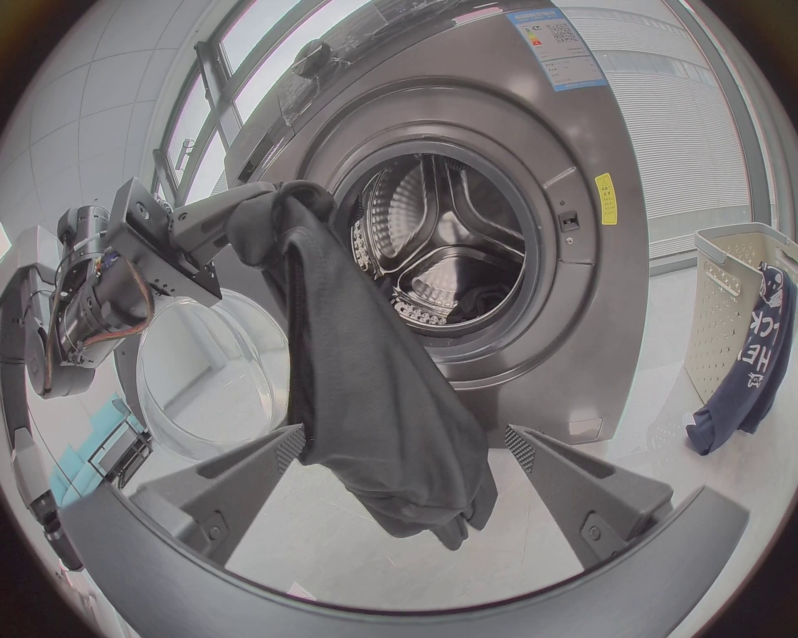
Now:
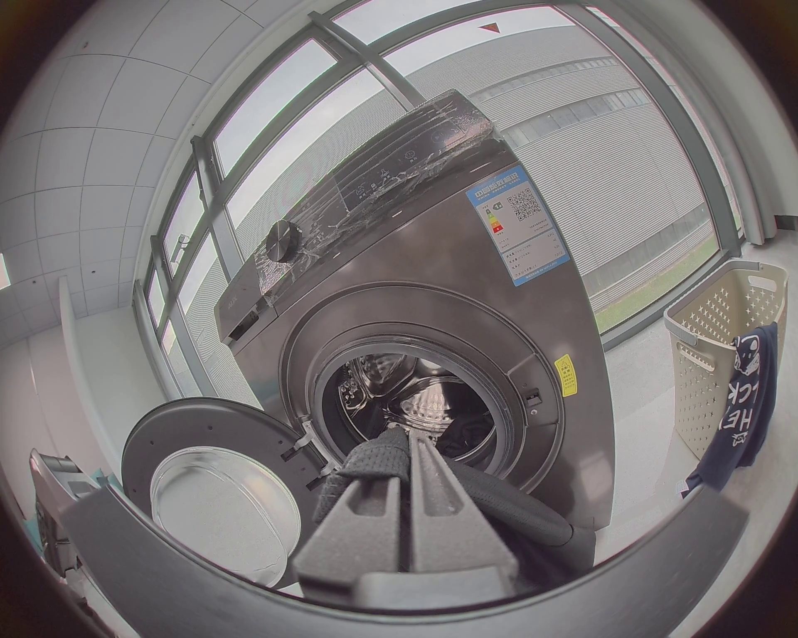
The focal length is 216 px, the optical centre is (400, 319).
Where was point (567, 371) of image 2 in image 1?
[608, 193]
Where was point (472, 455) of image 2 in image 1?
[488, 315]
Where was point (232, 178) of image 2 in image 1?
[240, 74]
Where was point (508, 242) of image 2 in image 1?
[547, 55]
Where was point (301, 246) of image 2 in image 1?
[331, 58]
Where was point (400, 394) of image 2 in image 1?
[411, 269]
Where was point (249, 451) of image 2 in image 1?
[247, 289]
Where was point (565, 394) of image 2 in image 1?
[604, 221]
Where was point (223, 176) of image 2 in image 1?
[231, 73]
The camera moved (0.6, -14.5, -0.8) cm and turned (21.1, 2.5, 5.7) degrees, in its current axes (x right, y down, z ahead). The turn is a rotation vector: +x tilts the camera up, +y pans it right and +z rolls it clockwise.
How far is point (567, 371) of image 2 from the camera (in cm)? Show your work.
In image 1: (608, 193)
Lens distortion: too large to triangulate
Estimated depth ≈ 20.6 cm
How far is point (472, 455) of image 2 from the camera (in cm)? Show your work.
In image 1: (488, 315)
Lens distortion: too large to triangulate
Estimated depth ≈ 34.9 cm
